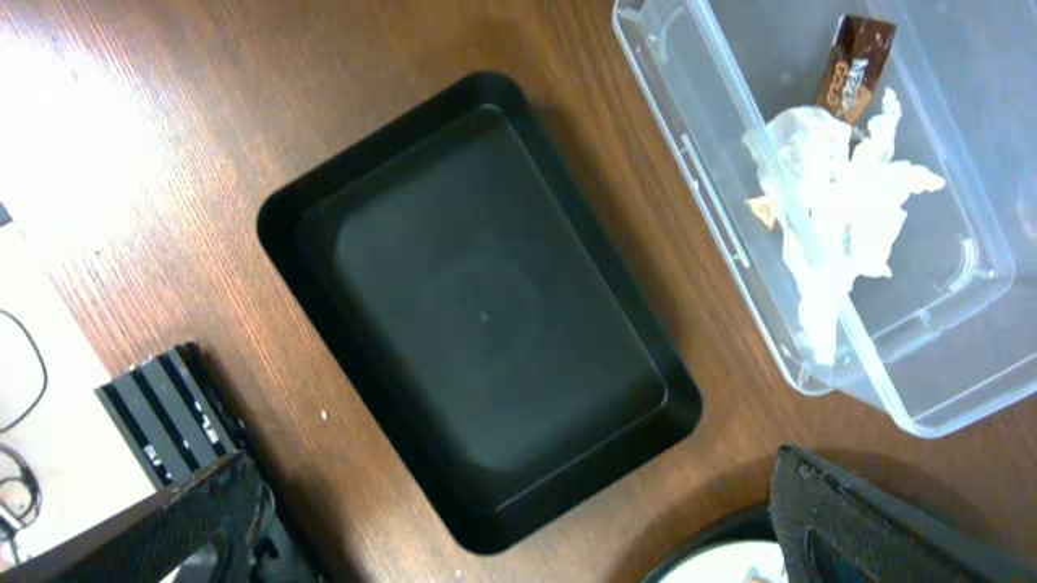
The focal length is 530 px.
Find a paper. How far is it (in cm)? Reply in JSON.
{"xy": [851, 188], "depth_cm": 33.9}
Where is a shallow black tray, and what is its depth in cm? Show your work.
Location: (433, 240)
Endpoints: (372, 136), (590, 492)
Apparent span = √((590 - 372)² + (492 - 136)²) = 417 px
True span ≈ 28.0 cm
Distance = focal length · true span / apparent span = 530 · 28.0 / 417 = 35.6 cm
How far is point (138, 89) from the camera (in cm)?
34.7
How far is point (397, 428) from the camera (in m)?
0.36
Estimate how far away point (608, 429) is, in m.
0.38
